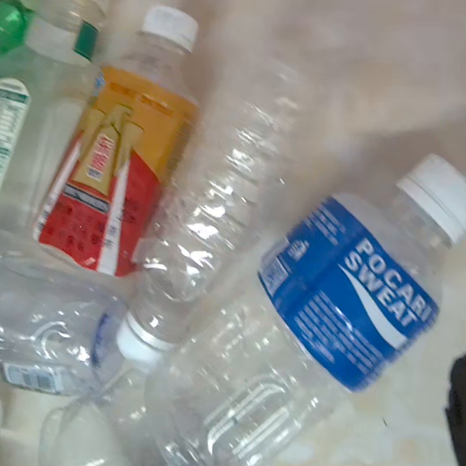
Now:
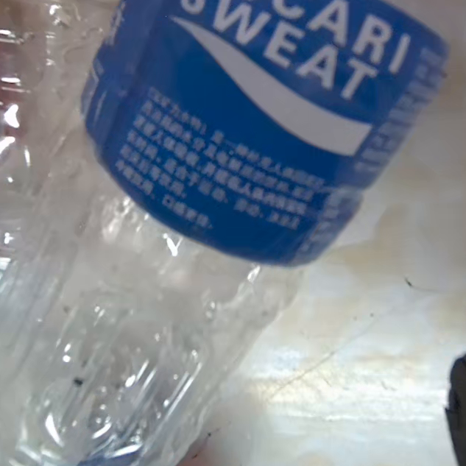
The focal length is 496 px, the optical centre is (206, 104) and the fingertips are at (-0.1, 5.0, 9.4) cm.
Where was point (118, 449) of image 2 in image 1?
[243, 461]
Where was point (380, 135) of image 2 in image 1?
[408, 343]
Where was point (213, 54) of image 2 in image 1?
[356, 289]
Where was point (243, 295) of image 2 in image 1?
[326, 399]
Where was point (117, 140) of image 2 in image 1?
[297, 307]
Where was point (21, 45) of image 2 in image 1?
[222, 226]
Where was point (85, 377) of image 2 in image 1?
[239, 418]
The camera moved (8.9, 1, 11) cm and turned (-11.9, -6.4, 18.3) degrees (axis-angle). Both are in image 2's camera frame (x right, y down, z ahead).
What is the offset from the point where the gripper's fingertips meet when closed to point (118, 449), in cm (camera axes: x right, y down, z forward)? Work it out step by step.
Match in image 1: (243, 461)
Lens distortion: small
Corrected for the turn = (243, 461) rotated by (11.9, 6.4, -18.3) degrees = (377, 297)
Parallax in x = 377 - 118 = 259 px
Pixels from centre = 377 - 206 = 171 px
Depth = (focal length * move right - pixels from centre * move ahead) / parallax = (496 * 8.9 - 171 * 11) / 259 = (4414.4 - 1881) / 259 = 2533.4 / 259 = 9.8 cm
Right of the camera: about -1.7 cm
Down from the camera: about 6.4 cm
Offset = (right, down, depth) - fingertips = (-1.7, 6.4, 9.8) - (-0.1, 5.0, 9.4) = (-1.6, 1.4, 0.4) cm
Between the fingers? maybe
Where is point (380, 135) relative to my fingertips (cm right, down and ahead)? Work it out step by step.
Match in image 1: (408, 343)
Lens distortion: small
Corrected for the turn = (408, 343) rotated by (11.9, 6.4, -18.3) degrees = (510, 156)
Parallax in x = 510 - 380 = 130 px
Pixels from centre = 510 - 206 = 304 px
Depth = (focal length * move right - pixels from centre * move ahead) / parallax = (496 * 8.9 - 304 * 11) / 130 = (4414.4 - 3344) / 130 = 1070.4 / 130 = 8.2 cm
Right of the camera = (x - centre x) * depth / focal length = (380 - 206) * 8.2 / 496 = 2.9 cm
Down from the camera = (y - centre y) * depth / focal length = (135 - 104) * 8.2 / 496 = 0.5 cm
Offset = (right, down, depth) - fingertips = (2.9, 0.5, 8.2) - (-0.1, 5.0, 9.4) = (3.0, -4.5, -1.2) cm
Between the fingers? no
